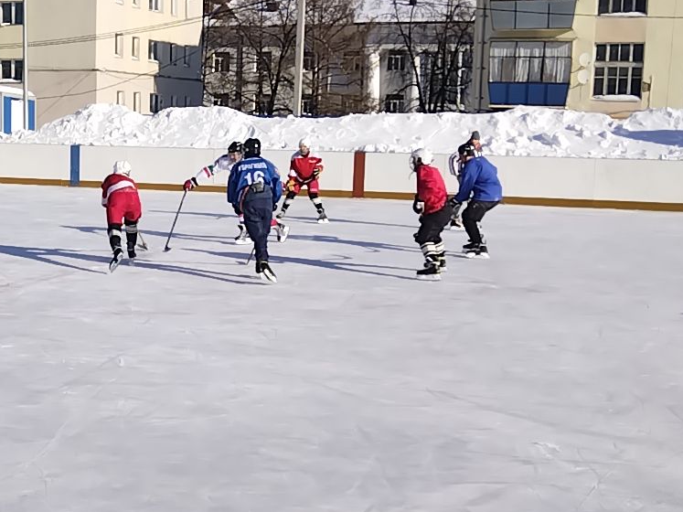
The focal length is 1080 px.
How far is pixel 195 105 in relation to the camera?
1917 inches

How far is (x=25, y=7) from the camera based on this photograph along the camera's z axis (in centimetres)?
3119

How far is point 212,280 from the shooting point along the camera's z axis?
953 centimetres

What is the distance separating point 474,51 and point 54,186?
1821 centimetres

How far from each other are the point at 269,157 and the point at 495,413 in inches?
600

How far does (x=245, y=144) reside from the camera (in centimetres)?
976

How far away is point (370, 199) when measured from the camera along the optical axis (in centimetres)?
1968

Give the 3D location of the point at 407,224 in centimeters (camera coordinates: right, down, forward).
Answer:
(86, -43, 1531)

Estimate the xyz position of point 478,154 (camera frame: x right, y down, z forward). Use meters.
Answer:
(1.29, -0.98, 10.95)

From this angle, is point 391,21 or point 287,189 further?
point 391,21

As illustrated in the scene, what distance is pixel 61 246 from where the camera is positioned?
37.2 ft

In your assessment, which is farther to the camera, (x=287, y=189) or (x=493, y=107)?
(x=493, y=107)

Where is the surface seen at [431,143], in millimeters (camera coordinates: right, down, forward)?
(2023, -2660, 26375)

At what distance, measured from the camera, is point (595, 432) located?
5324 millimetres

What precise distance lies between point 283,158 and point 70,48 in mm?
20171

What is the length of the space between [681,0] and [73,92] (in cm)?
1978

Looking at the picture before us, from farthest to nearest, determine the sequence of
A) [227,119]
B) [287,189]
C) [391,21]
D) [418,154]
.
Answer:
[391,21]
[227,119]
[287,189]
[418,154]

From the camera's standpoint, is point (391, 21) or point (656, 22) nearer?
point (656, 22)

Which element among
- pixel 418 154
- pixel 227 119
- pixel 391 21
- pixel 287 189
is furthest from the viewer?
pixel 391 21

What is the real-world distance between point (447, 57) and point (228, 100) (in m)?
11.0

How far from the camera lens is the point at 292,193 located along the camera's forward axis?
1427 centimetres

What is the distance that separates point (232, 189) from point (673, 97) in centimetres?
2506

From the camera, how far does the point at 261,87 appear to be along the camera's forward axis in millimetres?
52228
